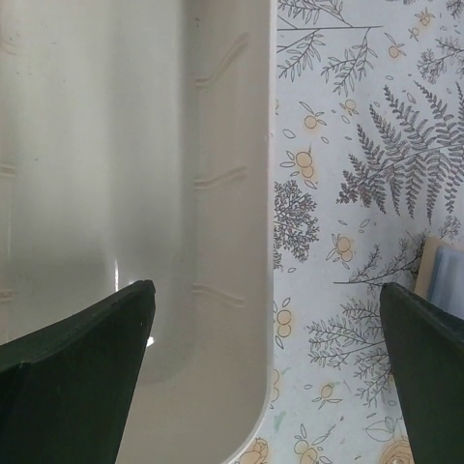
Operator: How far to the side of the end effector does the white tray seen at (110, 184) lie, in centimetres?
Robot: left: 7.8 cm
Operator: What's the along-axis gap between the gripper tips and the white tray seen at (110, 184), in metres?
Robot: 0.069 m
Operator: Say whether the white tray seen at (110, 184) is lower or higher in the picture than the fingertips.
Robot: higher
